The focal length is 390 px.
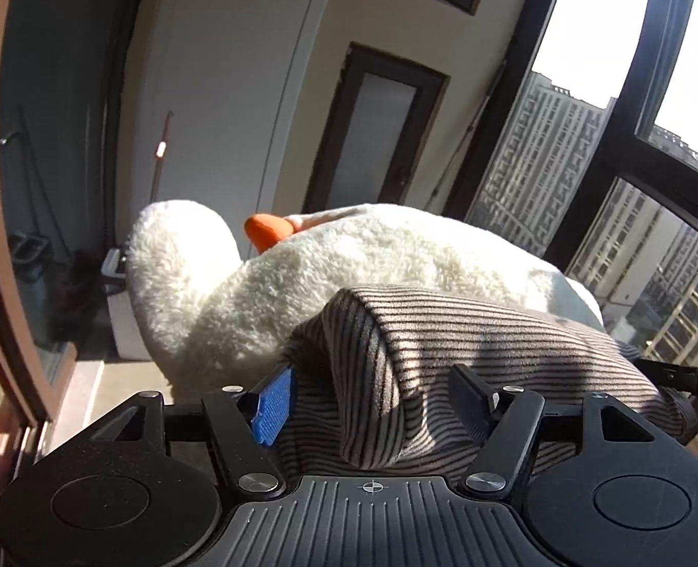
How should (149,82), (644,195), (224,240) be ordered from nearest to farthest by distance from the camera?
1. (224,240)
2. (644,195)
3. (149,82)

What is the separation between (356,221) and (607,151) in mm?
1036

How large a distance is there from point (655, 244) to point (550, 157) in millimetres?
593

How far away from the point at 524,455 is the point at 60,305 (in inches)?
63.47

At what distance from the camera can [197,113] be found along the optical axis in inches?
51.02

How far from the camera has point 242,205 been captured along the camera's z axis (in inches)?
62.04

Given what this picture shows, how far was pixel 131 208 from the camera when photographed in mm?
1451

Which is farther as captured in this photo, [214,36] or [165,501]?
[214,36]

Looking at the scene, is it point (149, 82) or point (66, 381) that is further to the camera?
point (149, 82)

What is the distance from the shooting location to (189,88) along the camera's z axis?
4.036 feet

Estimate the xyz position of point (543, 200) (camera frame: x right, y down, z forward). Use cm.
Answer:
(73.0, -31.2, 129.7)

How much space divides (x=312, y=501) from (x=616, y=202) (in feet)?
4.072

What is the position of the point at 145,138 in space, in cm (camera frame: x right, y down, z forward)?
(-81.3, -56.7, 129.7)

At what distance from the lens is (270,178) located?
1533 millimetres

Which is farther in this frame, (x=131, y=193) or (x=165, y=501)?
(x=131, y=193)

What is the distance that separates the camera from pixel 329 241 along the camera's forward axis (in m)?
0.272

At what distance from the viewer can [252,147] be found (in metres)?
1.436

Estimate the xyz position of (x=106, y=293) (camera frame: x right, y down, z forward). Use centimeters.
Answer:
(-78.6, 3.6, 107.3)

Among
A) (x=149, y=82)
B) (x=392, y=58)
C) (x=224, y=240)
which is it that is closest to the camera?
(x=224, y=240)

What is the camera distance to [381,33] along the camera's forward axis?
127.1 centimetres

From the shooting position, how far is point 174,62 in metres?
1.154

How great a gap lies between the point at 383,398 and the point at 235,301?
5.74 inches

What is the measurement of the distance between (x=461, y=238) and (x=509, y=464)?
0.806 feet
